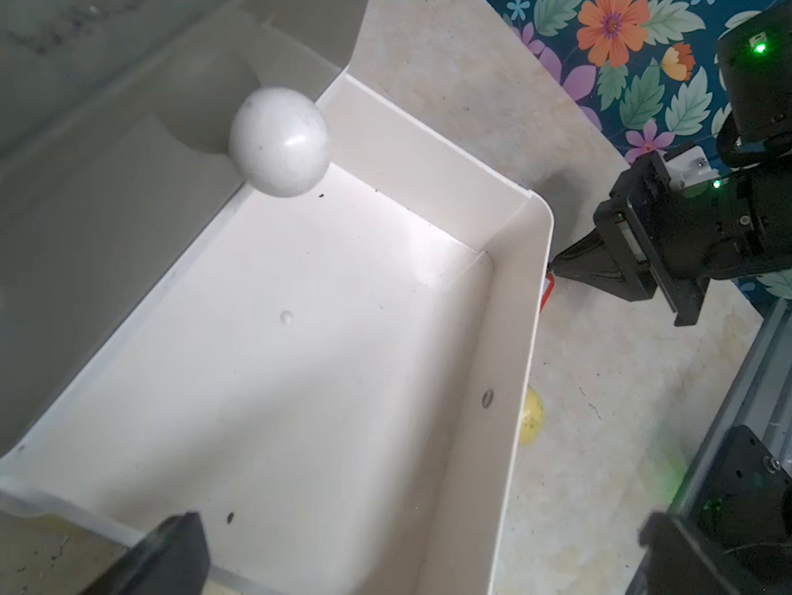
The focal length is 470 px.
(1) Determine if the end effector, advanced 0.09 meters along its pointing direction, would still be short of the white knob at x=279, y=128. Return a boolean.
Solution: False
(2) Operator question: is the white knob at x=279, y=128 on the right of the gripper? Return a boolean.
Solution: False
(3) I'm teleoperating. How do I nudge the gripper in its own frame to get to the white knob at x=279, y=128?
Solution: 0.041 meters left, 0.064 meters up and 0.067 meters forward
